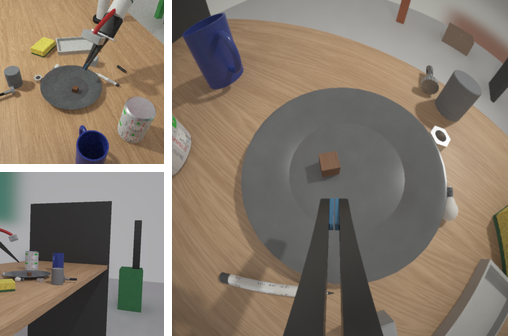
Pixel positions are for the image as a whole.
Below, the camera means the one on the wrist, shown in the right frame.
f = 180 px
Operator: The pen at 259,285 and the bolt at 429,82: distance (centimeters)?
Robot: I get 31.3cm.
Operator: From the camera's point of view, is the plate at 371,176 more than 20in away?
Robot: No
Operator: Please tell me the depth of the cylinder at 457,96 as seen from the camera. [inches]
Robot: Its depth is about 7.1in.
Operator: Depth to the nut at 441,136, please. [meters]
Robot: 0.197m from the camera.
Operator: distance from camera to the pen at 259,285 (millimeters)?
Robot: Roughly 117mm from the viewpoint.
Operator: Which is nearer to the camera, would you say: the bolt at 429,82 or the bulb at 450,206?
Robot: The closer one is the bulb.
